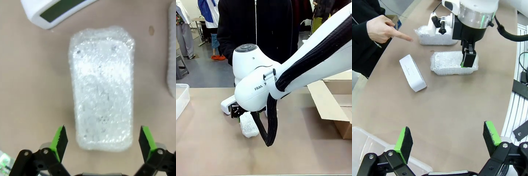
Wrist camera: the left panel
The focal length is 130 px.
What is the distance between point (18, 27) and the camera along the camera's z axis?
20.9 centimetres

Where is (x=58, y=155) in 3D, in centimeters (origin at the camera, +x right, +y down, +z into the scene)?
(-2.5, 5.4, 9.7)

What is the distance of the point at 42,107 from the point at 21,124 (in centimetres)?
7.1

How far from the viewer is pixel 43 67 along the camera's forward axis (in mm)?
217

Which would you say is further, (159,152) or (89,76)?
(89,76)

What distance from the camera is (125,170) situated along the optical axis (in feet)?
0.782

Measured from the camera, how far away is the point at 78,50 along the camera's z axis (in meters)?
0.154

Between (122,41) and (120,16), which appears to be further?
(120,16)

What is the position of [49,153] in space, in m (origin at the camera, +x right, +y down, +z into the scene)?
(-0.031, 0.051, 0.092)

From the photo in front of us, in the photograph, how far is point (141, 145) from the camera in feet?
0.379

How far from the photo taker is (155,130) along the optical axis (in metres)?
0.213

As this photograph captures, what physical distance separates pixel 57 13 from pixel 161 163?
212 mm

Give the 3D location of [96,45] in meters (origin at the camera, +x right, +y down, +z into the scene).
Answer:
(0.009, -0.049, 0.150)

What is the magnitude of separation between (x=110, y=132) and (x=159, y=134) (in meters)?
0.117

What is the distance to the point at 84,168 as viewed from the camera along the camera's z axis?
24.8 centimetres

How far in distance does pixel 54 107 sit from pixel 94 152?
0.115m

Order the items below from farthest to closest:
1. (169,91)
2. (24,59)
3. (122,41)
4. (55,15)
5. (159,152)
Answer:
(24,59) > (169,91) > (55,15) > (122,41) > (159,152)

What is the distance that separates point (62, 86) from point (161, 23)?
0.197 meters

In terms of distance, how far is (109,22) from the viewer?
0.190 m

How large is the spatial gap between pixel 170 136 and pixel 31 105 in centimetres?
27.2

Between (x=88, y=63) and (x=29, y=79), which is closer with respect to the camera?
(x=88, y=63)

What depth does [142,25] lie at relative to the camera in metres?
0.184

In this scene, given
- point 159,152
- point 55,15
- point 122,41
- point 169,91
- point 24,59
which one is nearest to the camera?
point 159,152
